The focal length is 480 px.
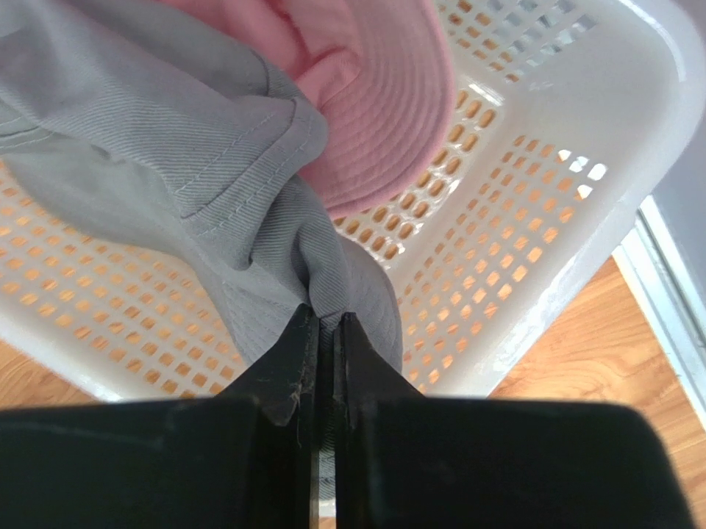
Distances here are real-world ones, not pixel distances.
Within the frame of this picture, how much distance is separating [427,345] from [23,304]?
20.1 cm

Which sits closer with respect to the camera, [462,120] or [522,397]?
[462,120]

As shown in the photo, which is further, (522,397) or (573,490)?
(522,397)

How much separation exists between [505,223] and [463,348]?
2.57 inches

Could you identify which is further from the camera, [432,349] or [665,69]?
[432,349]

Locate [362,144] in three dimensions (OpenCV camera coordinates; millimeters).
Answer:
(5, -58, 230)

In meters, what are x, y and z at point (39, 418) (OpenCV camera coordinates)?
(-0.022, 0.011, 0.033)

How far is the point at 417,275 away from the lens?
0.290 metres

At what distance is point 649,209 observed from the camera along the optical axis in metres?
0.279

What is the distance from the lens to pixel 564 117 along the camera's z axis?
0.724 feet

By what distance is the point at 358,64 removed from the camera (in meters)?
0.220

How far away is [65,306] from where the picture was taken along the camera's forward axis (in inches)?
9.22

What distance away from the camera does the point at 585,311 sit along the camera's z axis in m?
0.308

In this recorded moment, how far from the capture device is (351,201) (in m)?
0.238

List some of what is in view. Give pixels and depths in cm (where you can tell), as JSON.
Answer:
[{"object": "pink hat", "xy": [387, 99], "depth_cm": 21.9}, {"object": "white basket", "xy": [575, 165], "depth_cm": 20.8}, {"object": "grey hat", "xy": [133, 143]}]

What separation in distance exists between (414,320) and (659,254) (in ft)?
0.506

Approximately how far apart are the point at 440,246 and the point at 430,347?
0.067 m

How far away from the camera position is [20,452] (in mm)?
31
